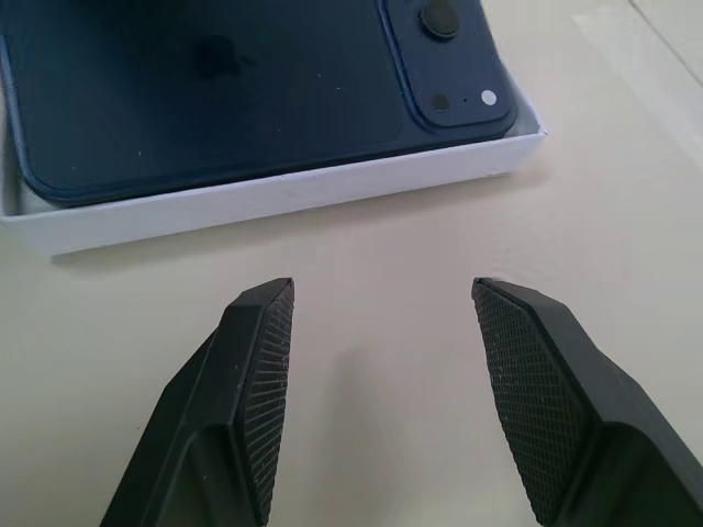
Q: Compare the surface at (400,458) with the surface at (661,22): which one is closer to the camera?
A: surface at (400,458)
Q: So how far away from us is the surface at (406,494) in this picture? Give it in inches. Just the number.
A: 4.3
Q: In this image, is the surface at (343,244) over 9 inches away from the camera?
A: no
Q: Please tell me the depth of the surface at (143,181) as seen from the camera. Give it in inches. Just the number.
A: 4.7
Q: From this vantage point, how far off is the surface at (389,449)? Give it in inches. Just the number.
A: 4.5
